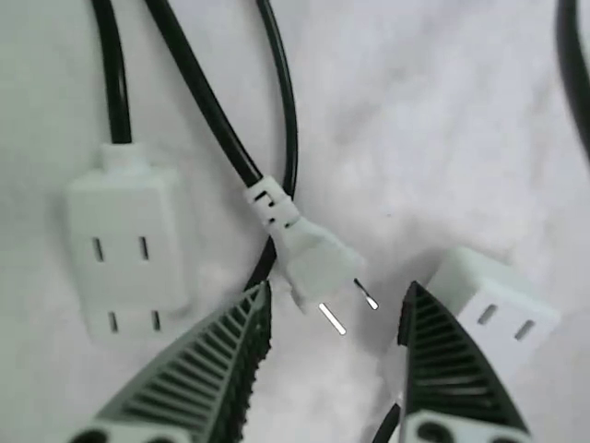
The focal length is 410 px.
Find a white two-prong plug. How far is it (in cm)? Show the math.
Location: (316, 262)
Opposite edges: (285, 276), (328, 232)
Size in pixels = sqrt((328 - 285)**2 + (276 - 232)**2) = 62 px
Actual size ~ 1.8 cm
Distance from the camera = focal length * actual size / size in pixels = 410 * 1.8 / 62 = 11.9 cm
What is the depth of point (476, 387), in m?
0.085
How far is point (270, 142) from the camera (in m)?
0.123
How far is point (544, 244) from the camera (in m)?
0.132
